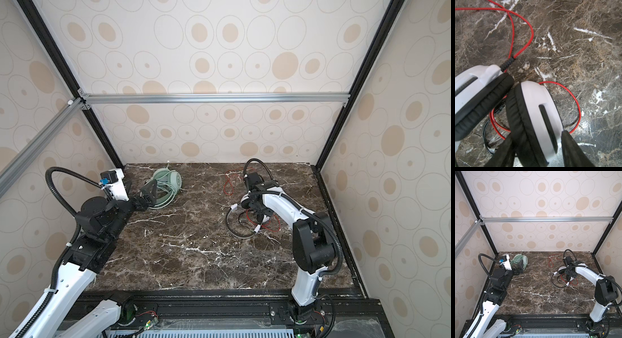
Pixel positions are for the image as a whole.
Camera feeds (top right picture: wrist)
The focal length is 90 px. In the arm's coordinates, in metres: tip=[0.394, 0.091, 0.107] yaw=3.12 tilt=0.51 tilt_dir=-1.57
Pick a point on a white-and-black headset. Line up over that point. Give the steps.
White-and-black headset: pixel (463, 94)
Where the gripper would land: (538, 135)
Offset right in the image ≈ -0.072 m
Offset up in the image ≈ 0.039 m
Image right, in the arm's axes = (cos(yaw), sin(yaw)) = (cos(3.12), sin(3.12)) = (-1.000, 0.022)
Image up, in the arm's axes = (-sin(yaw), cos(yaw)) = (-0.022, -1.000)
Move = offset right × image right + offset up × image up = -0.072 × (-1.000, 0.022) + 0.039 × (-0.022, -1.000) = (0.071, -0.041) m
Target = tip + move = (0.394, 0.091) + (0.071, -0.041) = (0.465, 0.050) m
Distance to move = √(0.071² + (-0.041)²) = 0.082 m
Lined up before the move (within 0.02 m)? 0.082 ≥ 0.02, so no
